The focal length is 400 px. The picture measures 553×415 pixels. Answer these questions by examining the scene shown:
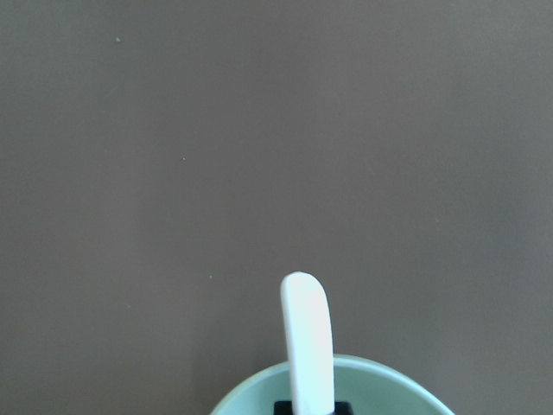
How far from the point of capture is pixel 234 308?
23.8 centimetres

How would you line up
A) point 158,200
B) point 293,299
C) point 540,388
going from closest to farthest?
point 293,299, point 540,388, point 158,200

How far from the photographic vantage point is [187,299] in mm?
245

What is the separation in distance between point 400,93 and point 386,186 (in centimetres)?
5.3

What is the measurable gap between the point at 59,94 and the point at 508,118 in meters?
0.282

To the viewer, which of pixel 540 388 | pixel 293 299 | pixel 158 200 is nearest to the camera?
pixel 293 299

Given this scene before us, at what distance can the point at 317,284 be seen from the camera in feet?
0.497

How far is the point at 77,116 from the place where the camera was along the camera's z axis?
271mm

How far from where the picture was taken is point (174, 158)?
0.253 meters

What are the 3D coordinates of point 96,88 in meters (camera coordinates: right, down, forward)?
(-0.122, -0.079, 0.269)

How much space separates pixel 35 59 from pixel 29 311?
176mm

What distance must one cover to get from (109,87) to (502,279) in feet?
0.866

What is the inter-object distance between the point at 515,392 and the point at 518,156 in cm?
12.1

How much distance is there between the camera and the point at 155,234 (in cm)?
25.2

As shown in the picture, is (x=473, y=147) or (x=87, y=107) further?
(x=87, y=107)

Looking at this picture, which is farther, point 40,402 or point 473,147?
point 40,402

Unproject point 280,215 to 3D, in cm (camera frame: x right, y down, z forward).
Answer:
(0.2, 0.6, 23.5)

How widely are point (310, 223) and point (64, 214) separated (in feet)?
0.546

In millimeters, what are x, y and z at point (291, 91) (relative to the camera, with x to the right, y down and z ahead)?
(8, -69, 238)

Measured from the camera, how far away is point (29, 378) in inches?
10.47

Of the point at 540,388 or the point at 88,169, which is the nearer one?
the point at 540,388

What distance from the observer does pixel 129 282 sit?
254 mm

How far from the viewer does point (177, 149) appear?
253 mm
